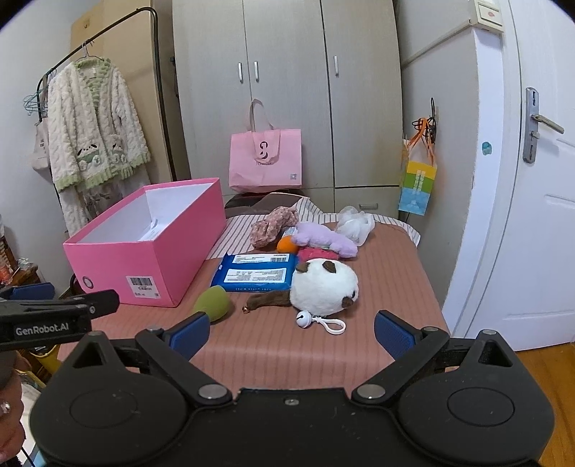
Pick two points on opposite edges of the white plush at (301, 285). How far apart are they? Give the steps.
Actual size ≈ 6.1 cm
Edges: (300, 311), (303, 262)
Size in pixels = √((303 − 300)² + (311 − 262)²) = 49 px
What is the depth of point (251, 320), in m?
0.331
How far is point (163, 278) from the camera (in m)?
0.324
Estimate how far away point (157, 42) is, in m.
0.959
